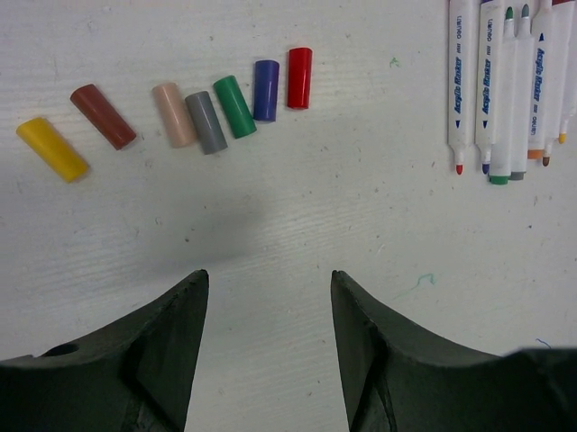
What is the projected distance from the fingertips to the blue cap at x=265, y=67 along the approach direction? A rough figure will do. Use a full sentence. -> Measured along the approach axis, the fingertips are short of the blue cap at x=265, y=67 by 10 centimeters.
